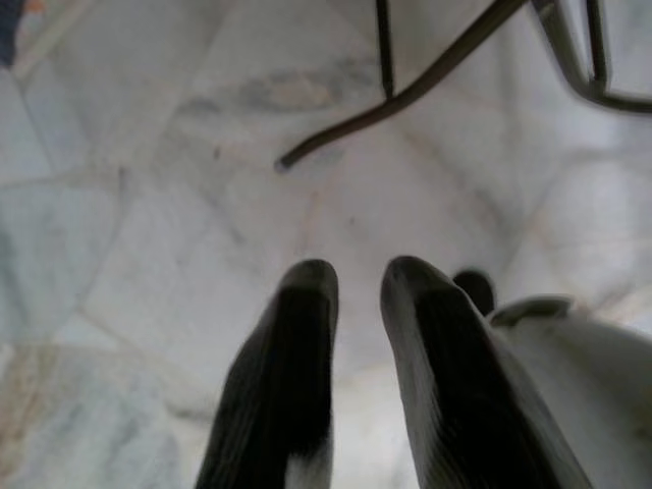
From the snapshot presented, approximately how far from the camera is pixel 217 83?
0.791 metres

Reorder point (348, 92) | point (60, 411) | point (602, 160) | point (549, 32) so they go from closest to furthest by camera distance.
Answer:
1. point (549, 32)
2. point (602, 160)
3. point (348, 92)
4. point (60, 411)

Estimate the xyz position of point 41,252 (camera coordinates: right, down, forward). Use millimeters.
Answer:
(-595, 14, 845)

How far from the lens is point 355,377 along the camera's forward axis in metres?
0.660

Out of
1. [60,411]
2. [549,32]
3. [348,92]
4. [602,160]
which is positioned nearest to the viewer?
[549,32]

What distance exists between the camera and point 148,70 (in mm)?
832

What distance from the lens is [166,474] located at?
2.389 ft

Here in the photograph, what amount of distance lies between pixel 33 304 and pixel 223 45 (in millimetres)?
649

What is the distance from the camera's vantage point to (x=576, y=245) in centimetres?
61.3

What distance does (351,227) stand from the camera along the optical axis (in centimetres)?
68.2

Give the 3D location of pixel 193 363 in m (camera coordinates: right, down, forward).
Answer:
(-0.243, 0.209, 0.732)

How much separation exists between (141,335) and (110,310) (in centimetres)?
8.7

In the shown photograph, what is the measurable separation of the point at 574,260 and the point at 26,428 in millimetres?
1044

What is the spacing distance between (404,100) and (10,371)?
0.922 metres

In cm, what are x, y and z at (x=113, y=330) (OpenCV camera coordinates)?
(-41.5, 16.4, 78.9)

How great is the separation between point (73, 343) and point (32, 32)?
0.672 metres

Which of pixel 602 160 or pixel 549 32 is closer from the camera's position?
pixel 549 32

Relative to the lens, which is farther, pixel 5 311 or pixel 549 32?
pixel 5 311

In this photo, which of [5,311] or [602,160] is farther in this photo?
[5,311]

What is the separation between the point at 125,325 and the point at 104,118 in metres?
0.422

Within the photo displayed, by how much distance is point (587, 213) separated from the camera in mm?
612

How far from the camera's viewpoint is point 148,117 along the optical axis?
2.687 ft

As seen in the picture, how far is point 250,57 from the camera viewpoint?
782 millimetres
